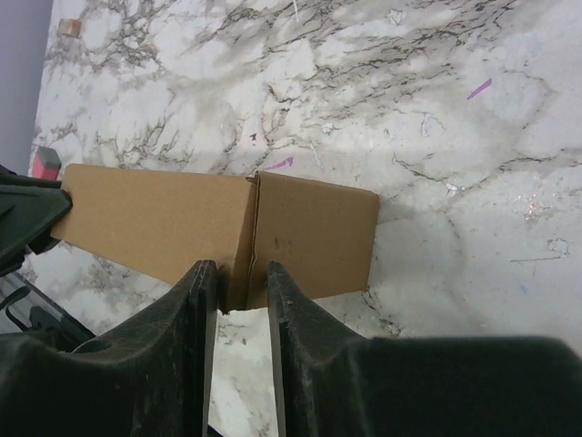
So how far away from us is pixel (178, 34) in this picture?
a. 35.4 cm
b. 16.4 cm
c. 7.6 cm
a
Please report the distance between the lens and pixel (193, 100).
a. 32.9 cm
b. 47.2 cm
a
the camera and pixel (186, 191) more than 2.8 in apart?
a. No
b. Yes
b
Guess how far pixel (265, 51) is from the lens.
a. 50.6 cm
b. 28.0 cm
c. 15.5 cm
b
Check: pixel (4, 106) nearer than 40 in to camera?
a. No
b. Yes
b
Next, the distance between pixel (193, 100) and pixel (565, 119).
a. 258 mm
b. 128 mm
a
